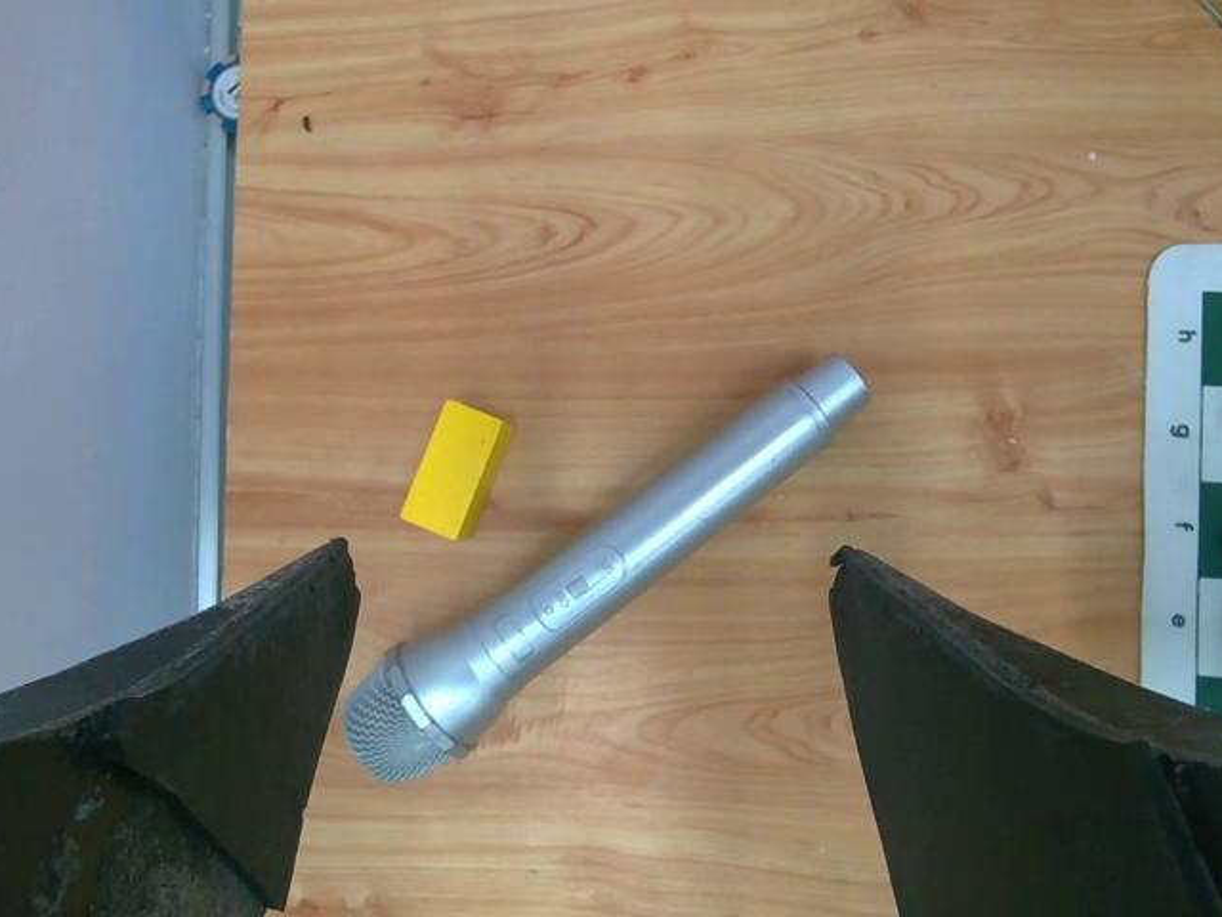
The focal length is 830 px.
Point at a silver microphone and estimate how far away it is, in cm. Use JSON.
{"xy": [442, 682], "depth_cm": 29.7}
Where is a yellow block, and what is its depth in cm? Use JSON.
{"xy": [470, 438], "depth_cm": 31.9}
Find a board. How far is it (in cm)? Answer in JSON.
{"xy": [1219, 482], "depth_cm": 31.5}
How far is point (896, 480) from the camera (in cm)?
32.7
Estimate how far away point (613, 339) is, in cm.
34.2
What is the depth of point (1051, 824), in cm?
7.8
